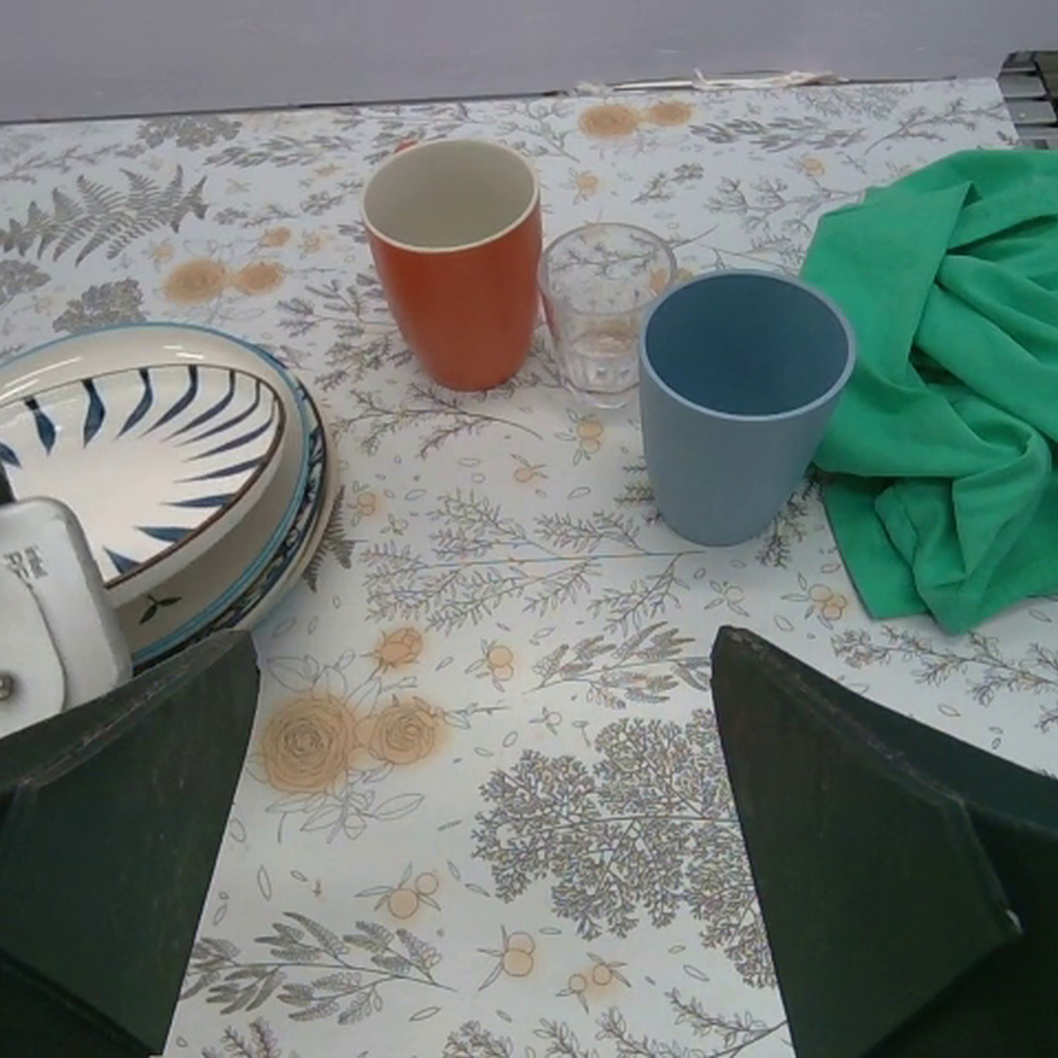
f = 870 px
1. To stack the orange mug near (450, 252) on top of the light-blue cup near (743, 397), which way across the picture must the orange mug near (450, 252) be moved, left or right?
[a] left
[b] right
b
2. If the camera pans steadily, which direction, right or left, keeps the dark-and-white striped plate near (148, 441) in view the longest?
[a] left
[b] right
a
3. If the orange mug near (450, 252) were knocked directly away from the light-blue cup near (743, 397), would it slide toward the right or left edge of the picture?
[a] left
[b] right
a
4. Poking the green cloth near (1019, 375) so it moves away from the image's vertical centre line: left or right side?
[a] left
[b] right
a
